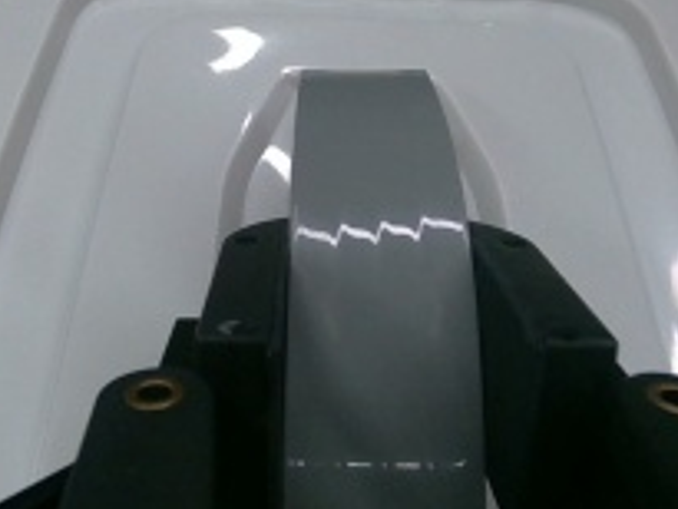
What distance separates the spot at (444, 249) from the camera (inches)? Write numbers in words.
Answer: four inches
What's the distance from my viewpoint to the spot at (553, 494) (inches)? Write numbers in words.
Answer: three inches
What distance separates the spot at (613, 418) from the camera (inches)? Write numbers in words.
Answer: three inches
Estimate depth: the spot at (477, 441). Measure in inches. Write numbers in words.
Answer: three inches
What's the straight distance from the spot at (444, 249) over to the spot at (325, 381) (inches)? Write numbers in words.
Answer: one inch
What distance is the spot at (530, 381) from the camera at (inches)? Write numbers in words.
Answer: three inches
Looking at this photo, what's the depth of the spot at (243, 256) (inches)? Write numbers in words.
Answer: three inches
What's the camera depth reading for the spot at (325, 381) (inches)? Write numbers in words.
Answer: three inches
